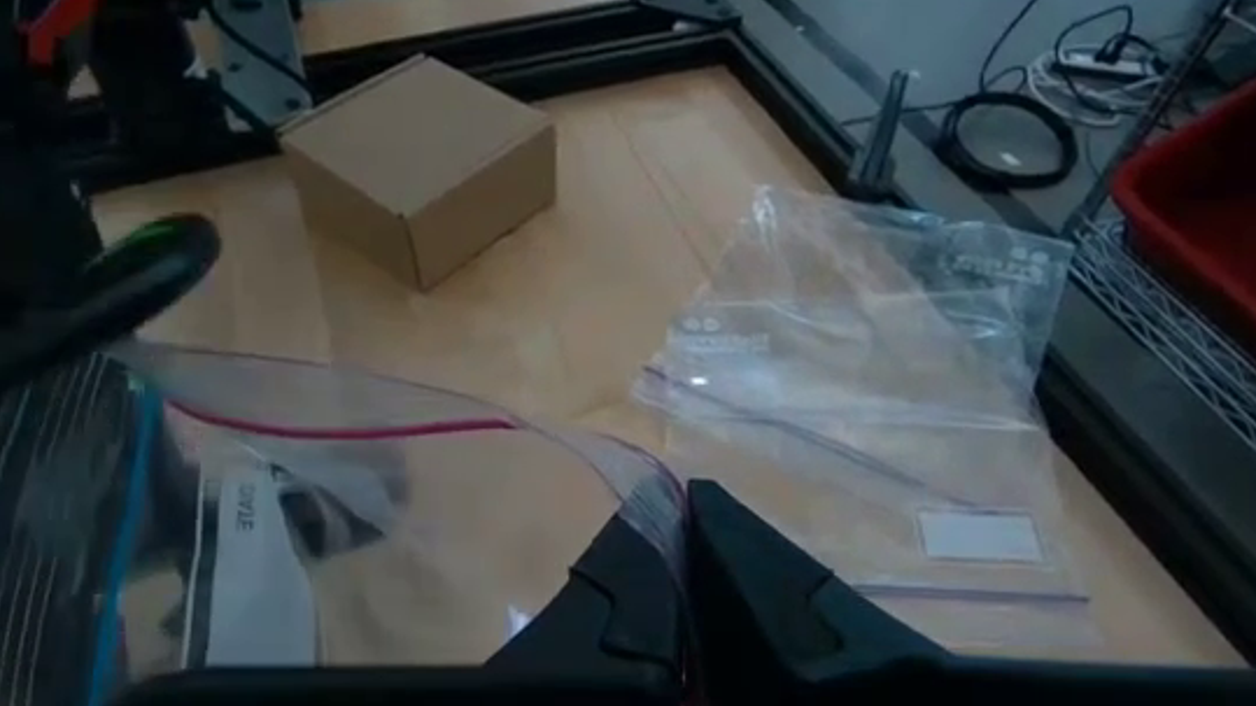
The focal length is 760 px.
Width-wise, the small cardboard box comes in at 140 millimetres.
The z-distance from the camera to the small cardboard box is 385 millimetres.
